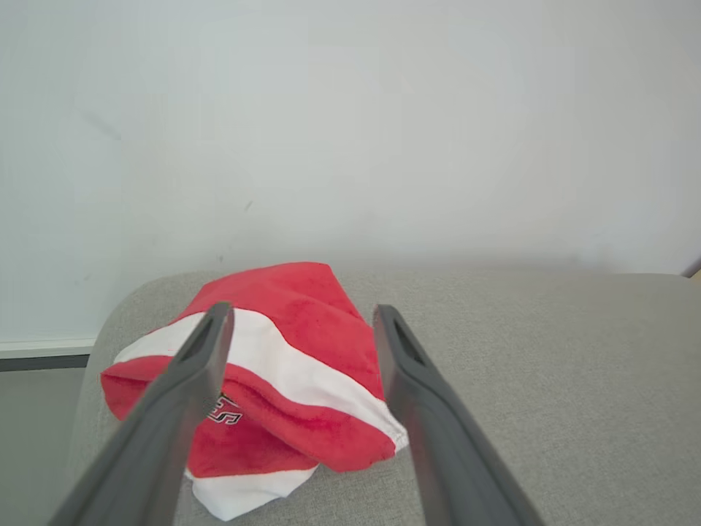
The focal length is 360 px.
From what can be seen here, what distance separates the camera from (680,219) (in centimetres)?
70.3

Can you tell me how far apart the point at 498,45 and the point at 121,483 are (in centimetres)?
48.8

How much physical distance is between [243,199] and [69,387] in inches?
18.11

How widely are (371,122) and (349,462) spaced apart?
1.187 ft

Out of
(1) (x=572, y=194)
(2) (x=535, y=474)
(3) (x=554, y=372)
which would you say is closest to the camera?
(2) (x=535, y=474)

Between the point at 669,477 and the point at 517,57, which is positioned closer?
the point at 669,477

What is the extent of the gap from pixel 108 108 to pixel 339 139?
0.246m

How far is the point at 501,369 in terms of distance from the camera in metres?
0.334

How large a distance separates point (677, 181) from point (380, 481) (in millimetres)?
703

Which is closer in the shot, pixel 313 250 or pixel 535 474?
pixel 535 474

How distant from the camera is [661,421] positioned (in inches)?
13.59

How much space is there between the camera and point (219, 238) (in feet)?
1.541

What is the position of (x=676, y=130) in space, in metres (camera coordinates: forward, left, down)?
(0.555, -0.463, -0.188)

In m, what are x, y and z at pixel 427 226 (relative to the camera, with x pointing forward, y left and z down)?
(0.553, -0.112, -0.054)

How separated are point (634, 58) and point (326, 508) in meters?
0.585

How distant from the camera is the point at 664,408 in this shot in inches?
14.25

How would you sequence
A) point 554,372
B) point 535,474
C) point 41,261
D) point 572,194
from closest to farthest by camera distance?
1. point 535,474
2. point 554,372
3. point 41,261
4. point 572,194

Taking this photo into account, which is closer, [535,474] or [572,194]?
[535,474]

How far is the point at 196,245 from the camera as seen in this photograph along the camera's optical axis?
0.467 meters

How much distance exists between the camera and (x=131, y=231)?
0.425m

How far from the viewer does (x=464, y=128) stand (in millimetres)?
464

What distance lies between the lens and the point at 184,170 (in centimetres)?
39.9

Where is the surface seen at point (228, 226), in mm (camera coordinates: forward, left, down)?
(463, 165, -48)
